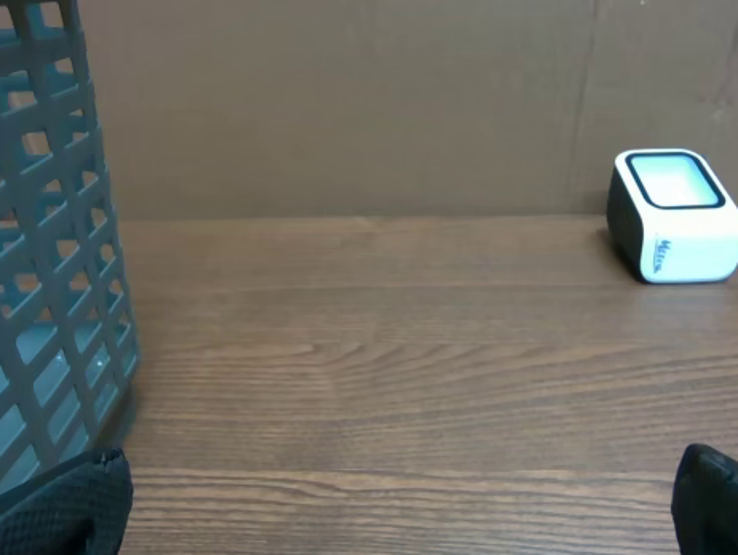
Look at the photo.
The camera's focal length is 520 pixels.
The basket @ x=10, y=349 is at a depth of 7.8 inches.
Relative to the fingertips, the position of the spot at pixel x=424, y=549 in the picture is lower.
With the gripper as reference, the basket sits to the left.
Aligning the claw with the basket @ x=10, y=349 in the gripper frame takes 5.8 inches to the left and 1.4 inches down.
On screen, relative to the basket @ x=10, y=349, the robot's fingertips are lower.
